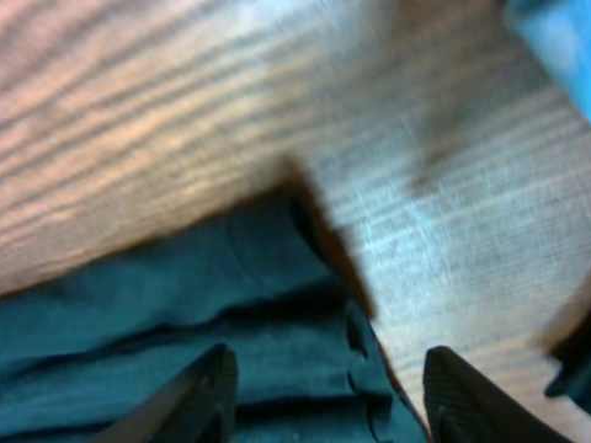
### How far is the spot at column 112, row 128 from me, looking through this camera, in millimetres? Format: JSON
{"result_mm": 118}

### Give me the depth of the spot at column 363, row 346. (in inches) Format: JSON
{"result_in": 5.9}

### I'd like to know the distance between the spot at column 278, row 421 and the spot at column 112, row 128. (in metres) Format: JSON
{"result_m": 0.144}

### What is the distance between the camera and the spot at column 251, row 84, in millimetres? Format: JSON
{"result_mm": 103}

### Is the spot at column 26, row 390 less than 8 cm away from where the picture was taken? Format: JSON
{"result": false}

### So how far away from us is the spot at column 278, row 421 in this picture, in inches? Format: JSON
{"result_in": 7.3}

